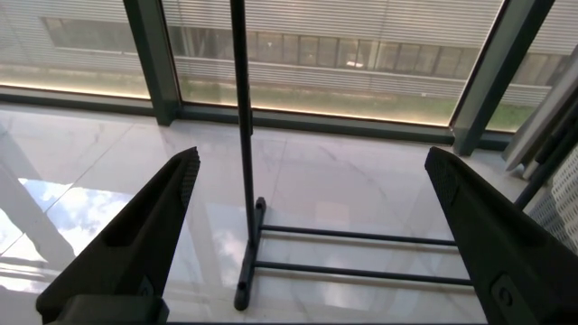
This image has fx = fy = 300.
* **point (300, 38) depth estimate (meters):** 1.3
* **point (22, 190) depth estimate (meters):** 1.1
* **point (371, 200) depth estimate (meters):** 1.2
